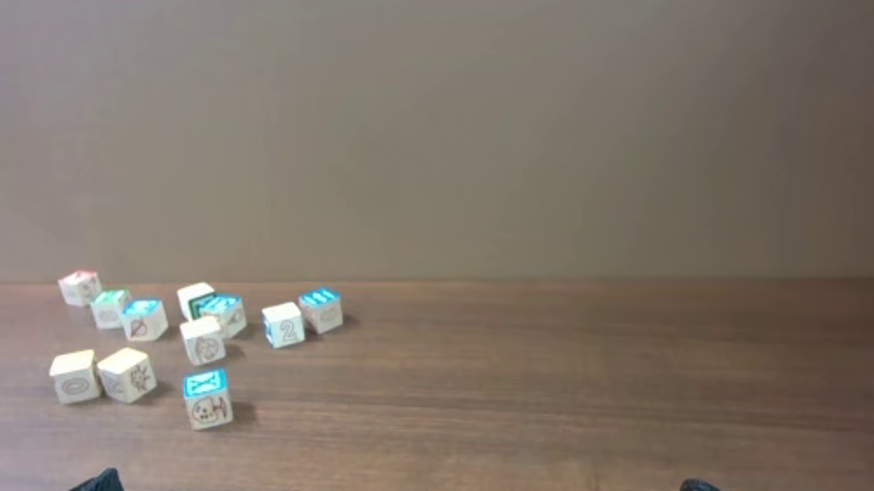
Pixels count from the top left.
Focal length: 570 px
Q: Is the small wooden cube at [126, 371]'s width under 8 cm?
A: yes
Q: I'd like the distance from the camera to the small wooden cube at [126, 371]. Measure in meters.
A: 0.447 m
